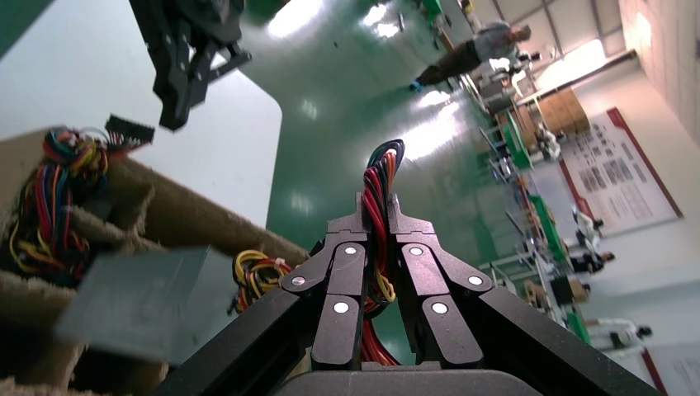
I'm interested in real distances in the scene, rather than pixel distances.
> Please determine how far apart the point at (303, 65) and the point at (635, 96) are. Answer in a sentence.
The segment joining the point at (303, 65) and the point at (635, 96) has a length of 6.76 m.
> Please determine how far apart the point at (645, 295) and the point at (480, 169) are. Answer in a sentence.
The segment joining the point at (645, 295) and the point at (480, 169) has a length of 3.27 m.
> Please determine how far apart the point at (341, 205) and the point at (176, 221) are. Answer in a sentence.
The segment joining the point at (341, 205) and the point at (176, 221) has a length of 2.00 m.
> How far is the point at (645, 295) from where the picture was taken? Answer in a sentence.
From the lens, the point at (645, 295) is about 5.69 m away.
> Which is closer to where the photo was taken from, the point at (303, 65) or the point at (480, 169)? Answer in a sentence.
Measured from the camera, the closer of the point at (303, 65) and the point at (480, 169) is the point at (303, 65).
